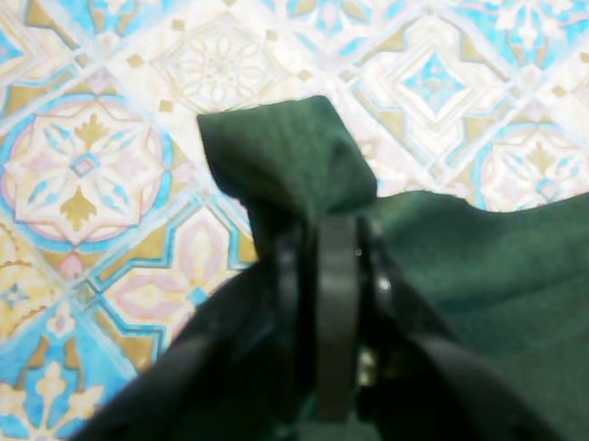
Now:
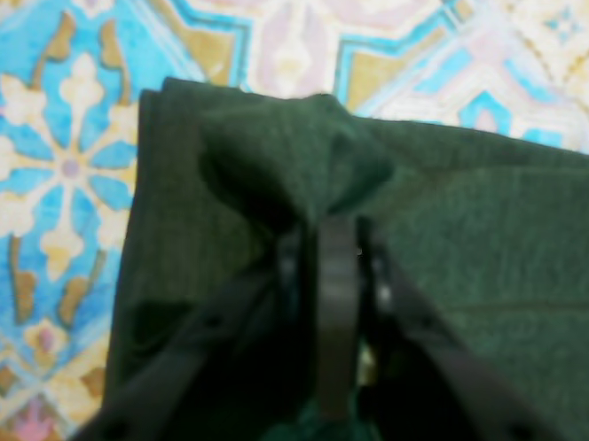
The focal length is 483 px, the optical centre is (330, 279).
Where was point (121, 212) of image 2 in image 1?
out of view
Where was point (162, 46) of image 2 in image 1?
[106, 350]
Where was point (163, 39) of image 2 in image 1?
[107, 345]
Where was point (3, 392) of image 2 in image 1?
out of view
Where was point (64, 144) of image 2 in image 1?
[37, 425]
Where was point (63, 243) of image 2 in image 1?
out of view
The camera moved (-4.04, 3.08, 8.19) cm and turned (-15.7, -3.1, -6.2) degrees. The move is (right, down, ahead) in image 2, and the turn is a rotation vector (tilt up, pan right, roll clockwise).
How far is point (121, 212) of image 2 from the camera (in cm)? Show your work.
In image 1: out of view, so can't triangulate
Depth by eye: about 14.1 cm
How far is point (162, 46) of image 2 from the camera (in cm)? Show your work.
In image 1: (106, 350)
Lens distortion: small
Corrected for the turn = (106, 350) rotated by (15.7, 3.1, 6.2) degrees = (137, 194)
Disparity in y = 194 - 46 = 148 px
Pixels from centre = 194 - 279 = -85 px
Depth = (focal length * move down - pixels from centre * move ahead) / disparity = (483 * 3.08 - (-85) * 8.19) / 148 = (1487.64 - (-696.15)) / 148 = 2183.79 / 148 = 14.8 cm
